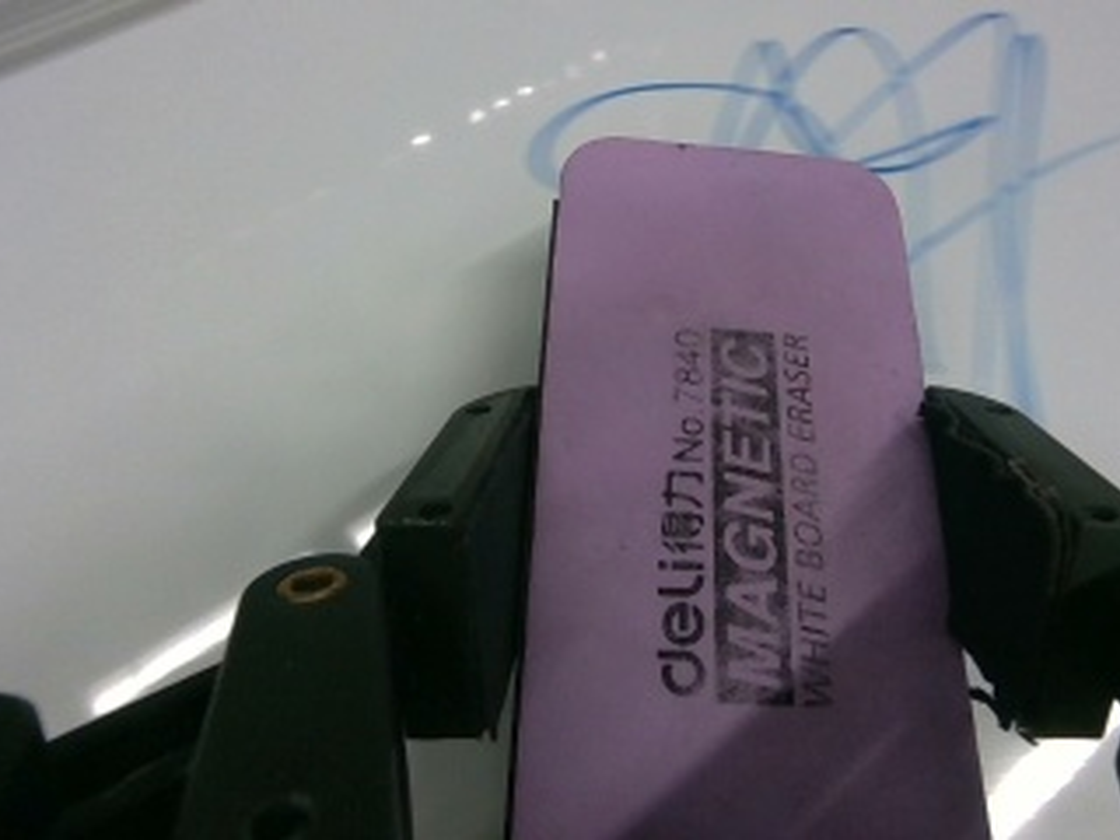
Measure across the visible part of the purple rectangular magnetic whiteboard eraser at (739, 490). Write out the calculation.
Real span ≈ 4.4 cm
Edge pixels: (537, 490), (932, 490)
Span in the image = 932 - 537 = 395 px
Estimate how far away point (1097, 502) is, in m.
0.068
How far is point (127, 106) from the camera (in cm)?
14.3
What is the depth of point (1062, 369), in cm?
13.7
